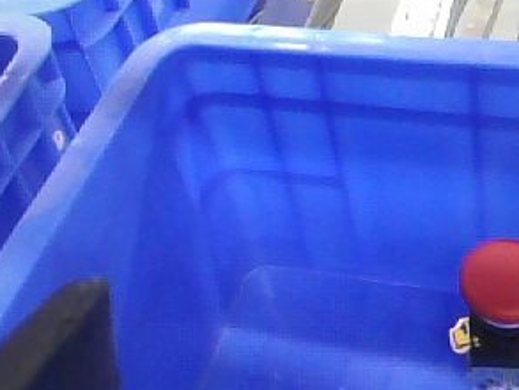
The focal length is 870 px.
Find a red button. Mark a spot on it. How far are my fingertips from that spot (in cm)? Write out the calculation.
Where the fingertips would meet: at (318, 333), depth: about 11.7 cm
Red button: at (496, 273), depth: about 34.8 cm
Forward = object depth - fingertip depth = 34.8 - 11.7 = 23.1 cm
Right of the fingertips: about 7.3 cm
Down from the fingertips: about 3.9 cm
Total distance = sqrt(forward^2 + right^2 + down^2) = sqrt(23.1^2 + 7.3^2 + 3.9^2) = 24.5 cm
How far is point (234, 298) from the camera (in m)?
0.444
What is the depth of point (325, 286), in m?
0.443
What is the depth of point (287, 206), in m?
0.418
